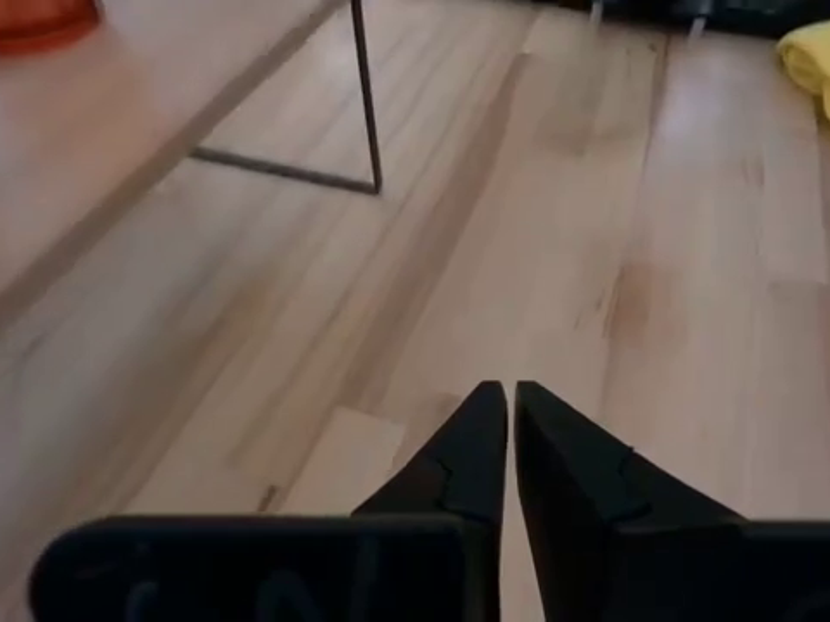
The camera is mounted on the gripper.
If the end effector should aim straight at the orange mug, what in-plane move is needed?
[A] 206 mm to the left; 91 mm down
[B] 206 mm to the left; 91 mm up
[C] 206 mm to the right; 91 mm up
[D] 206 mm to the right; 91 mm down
B
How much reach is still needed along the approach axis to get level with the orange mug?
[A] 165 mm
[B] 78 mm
A
